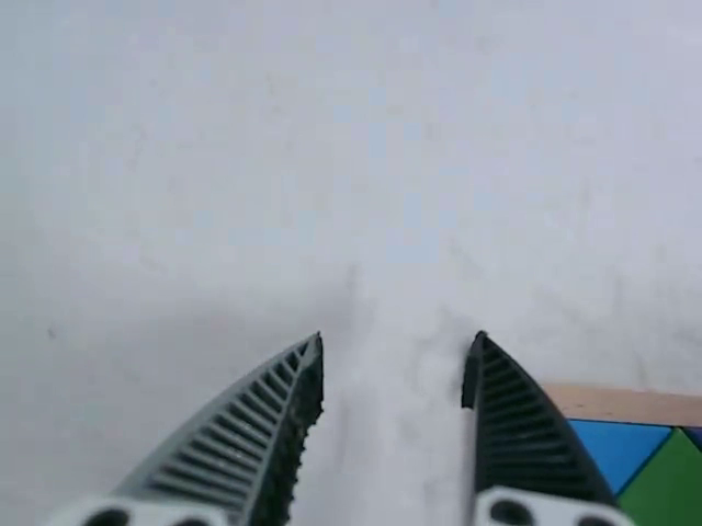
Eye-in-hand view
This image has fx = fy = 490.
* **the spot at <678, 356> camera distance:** 169mm
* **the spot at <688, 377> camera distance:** 168mm
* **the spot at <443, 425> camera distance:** 155mm
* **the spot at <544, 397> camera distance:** 102mm
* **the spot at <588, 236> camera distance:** 176mm
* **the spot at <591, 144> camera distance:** 184mm
